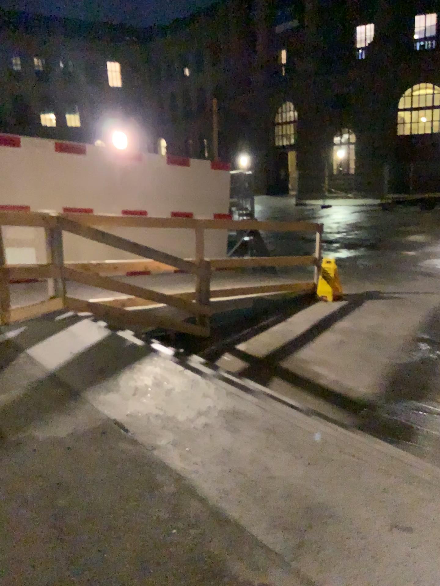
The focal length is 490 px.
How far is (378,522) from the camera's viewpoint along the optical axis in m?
1.86

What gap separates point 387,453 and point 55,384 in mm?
2108

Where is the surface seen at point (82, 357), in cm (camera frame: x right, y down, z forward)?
(-104, 54, 372)

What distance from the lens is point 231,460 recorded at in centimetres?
228

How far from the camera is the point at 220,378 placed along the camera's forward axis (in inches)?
131

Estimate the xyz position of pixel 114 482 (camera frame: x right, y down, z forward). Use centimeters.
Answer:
(-46, 87, 219)

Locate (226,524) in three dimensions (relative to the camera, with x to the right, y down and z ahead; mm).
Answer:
(30, 912, 1884)

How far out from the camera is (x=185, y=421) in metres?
2.66

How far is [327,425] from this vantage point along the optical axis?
2750mm

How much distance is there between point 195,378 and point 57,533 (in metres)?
1.45

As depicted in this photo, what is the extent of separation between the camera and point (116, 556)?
1.77m

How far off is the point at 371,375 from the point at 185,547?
3586 mm

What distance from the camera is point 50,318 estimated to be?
473 cm

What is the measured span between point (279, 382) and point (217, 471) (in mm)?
2648

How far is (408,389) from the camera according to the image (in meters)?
4.67

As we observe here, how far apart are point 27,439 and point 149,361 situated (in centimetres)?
113

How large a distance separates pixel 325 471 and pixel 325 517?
11.3 inches

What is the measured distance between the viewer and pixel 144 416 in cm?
275
